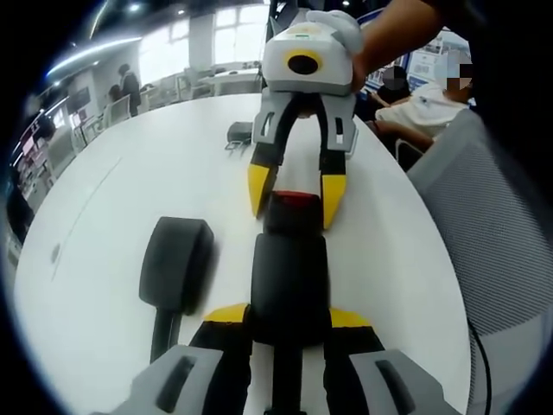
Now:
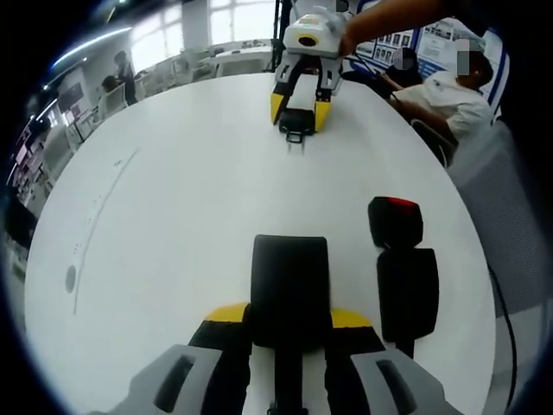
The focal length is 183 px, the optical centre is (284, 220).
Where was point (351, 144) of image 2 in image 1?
[288, 150]
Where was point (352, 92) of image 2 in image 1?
hidden
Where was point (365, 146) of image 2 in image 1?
[304, 150]
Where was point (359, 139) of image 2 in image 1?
[301, 145]
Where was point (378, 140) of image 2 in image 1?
hidden
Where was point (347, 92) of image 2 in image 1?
hidden
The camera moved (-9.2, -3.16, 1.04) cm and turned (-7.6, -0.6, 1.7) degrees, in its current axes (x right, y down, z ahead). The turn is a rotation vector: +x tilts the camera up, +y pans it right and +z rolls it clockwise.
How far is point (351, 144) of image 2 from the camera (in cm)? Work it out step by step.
Match in image 1: (288, 150)
Lens distortion: too large to triangulate
Depth by eye ~ 23.8 cm
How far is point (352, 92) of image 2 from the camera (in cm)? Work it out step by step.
Match in image 1: hidden, so can't triangulate
Depth by eye ~ 39.7 cm
